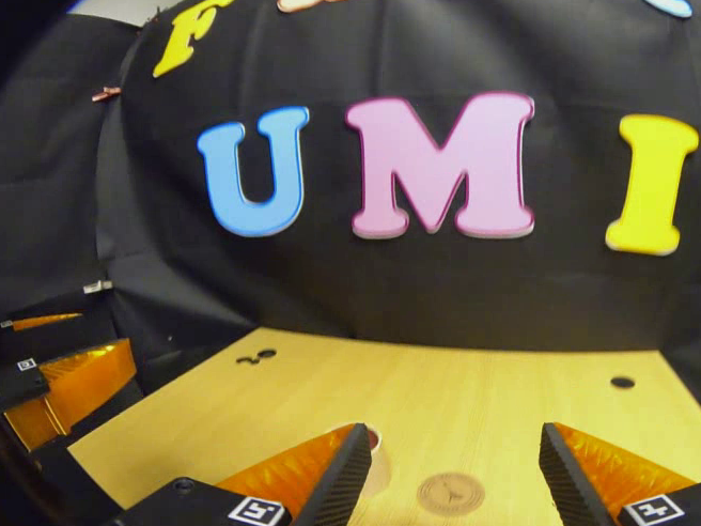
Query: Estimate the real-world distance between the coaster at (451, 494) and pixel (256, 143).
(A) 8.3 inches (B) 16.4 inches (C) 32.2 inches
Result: (C)
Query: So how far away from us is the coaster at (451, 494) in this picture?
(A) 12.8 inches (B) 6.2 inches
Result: (A)
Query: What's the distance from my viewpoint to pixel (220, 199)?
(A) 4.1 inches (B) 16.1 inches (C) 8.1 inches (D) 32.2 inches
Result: (D)
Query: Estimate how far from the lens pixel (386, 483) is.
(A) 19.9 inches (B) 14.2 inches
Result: (B)
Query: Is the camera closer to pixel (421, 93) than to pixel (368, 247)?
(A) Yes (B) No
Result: (A)
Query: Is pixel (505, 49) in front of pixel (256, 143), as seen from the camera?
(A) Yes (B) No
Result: (A)
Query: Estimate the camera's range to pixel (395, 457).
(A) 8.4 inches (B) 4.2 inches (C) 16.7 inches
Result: (C)
